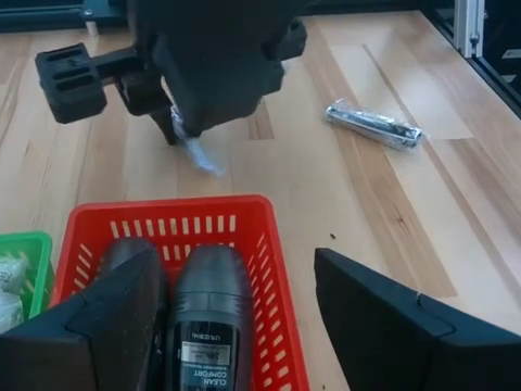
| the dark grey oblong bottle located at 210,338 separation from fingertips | 3.1 inches |
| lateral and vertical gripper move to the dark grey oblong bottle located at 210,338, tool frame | 0.4 inches left, 2.6 inches down |
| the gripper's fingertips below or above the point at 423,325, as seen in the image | above |
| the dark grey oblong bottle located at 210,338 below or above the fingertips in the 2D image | below |
